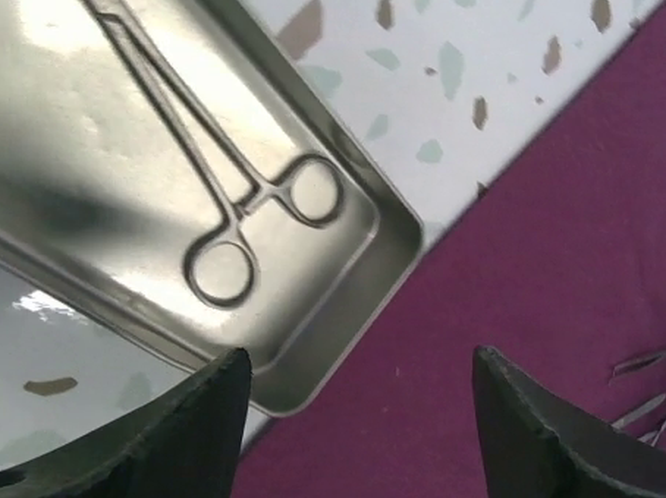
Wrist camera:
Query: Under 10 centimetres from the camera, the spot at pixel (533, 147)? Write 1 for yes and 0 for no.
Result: 0
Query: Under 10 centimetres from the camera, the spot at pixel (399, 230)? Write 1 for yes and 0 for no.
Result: 0
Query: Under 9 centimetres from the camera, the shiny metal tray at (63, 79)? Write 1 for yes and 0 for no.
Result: 0
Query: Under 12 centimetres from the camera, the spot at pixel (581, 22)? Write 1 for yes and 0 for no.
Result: 0
